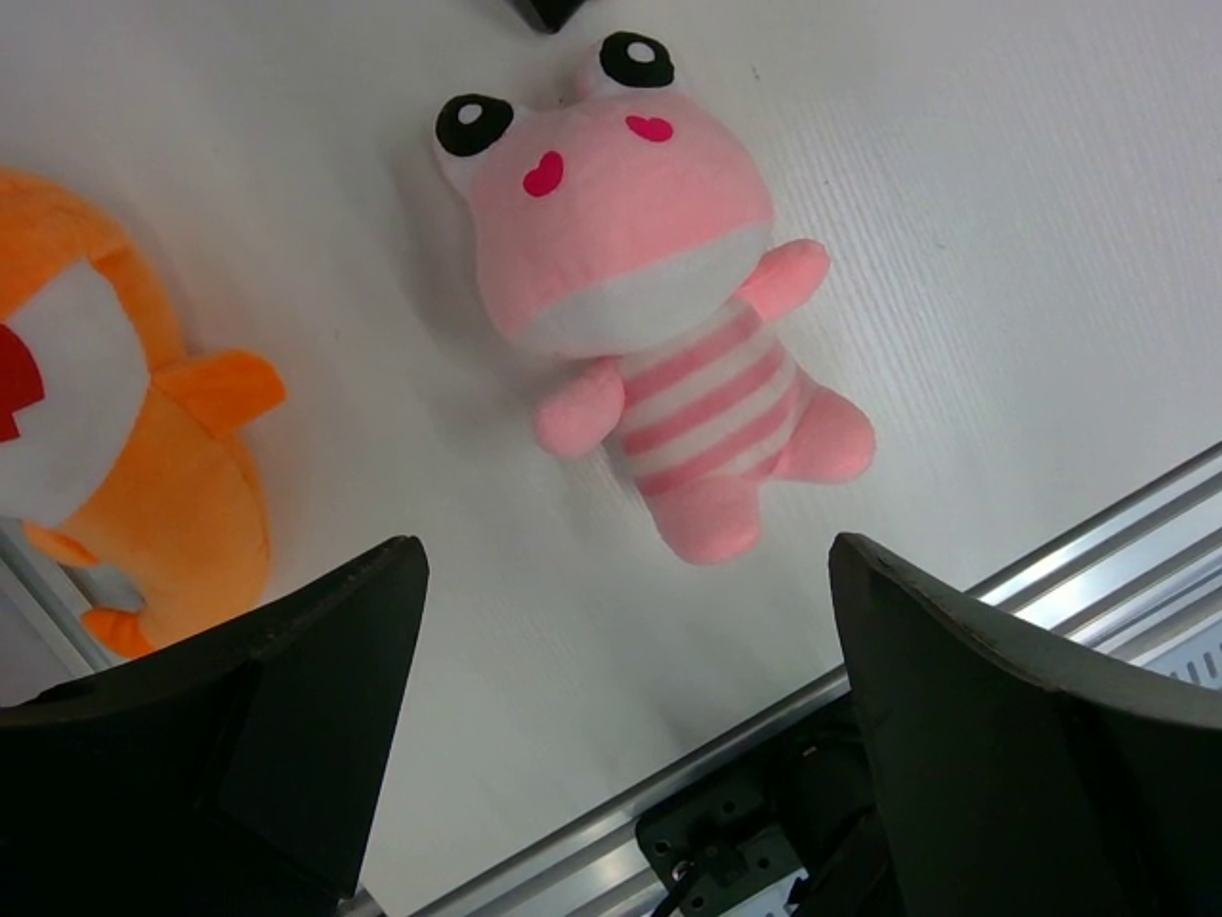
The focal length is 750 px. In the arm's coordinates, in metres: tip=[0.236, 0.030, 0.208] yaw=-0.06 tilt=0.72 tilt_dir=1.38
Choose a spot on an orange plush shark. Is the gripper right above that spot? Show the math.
Orange plush shark: pixel (125, 459)
Where the gripper would land: (588, 457)
Error right in the image ≈ -0.155 m
Error up in the image ≈ 0.005 m
Image right, in the arm's axes = (cos(yaw), sin(yaw)) = (cos(-0.06), sin(-0.06)) = (0.998, -0.060)
Image up, in the arm's axes = (-sin(yaw), cos(yaw)) = (0.060, 0.998)
Move = error right · image right + error up · image up = -0.155 · (0.998, -0.060) + 0.005 · (0.060, 0.998) = (-0.154, 0.014) m
New position = tip + move = (0.236, 0.030) + (-0.154, 0.014) = (0.082, 0.044) m
Distance to move = √((-0.154)² + 0.014²) = 0.155 m
Lined up (within 0.02 m)? 0.155 ≥ 0.02, so no
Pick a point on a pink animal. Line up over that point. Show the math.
Pink animal: pixel (621, 209)
Where the gripper would land: (588, 457)
Error right in the image ≈ 0.010 m
Error up in the image ≈ 0.085 m
Image right, in the arm's axes = (cos(yaw), sin(yaw)) = (cos(-0.06), sin(-0.06)) = (0.998, -0.060)
Image up, in the arm's axes = (-sin(yaw), cos(yaw)) = (0.060, 0.998)
Move = error right · image right + error up · image up = 0.010 · (0.998, -0.060) + 0.085 · (0.060, 0.998) = (0.015, 0.084) m
New position = tip + move = (0.236, 0.030) + (0.015, 0.084) = (0.251, 0.114) m
Distance to move = √(0.015² + 0.084²) = 0.085 m
Lined up before the move (within 0.02 m)? 0.085 ≥ 0.02, so no
